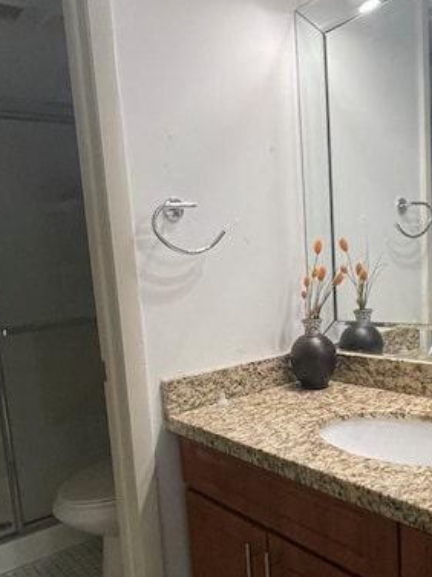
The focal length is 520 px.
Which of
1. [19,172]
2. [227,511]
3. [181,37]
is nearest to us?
[227,511]

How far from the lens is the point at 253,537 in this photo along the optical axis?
3.74 feet

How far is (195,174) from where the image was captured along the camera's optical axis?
1.44m

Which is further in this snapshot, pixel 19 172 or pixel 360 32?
pixel 19 172

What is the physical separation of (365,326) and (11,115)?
5.80 feet

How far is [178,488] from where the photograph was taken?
1.40 metres

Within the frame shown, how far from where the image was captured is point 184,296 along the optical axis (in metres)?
1.41

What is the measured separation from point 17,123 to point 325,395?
1854mm

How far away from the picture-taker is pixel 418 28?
4.89 ft

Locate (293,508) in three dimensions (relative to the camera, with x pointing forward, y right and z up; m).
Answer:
(1.03, 0.16, -0.46)

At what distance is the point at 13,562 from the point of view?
207 cm

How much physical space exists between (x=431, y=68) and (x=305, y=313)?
742 mm

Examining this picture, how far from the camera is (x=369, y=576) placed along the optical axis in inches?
35.0

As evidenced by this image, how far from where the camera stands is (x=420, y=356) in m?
1.46

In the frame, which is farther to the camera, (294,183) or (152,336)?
(294,183)

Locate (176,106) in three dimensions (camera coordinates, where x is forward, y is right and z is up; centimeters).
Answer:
(141, -10, 45)

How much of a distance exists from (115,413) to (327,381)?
617 millimetres

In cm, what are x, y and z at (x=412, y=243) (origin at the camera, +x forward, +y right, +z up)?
(152, 55, 11)

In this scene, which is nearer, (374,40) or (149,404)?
(149,404)

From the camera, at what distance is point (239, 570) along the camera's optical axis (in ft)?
3.91

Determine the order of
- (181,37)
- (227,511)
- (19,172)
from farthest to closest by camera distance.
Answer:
(19,172) → (181,37) → (227,511)

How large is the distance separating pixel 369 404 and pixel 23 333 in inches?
66.8

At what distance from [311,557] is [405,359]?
2.11 feet
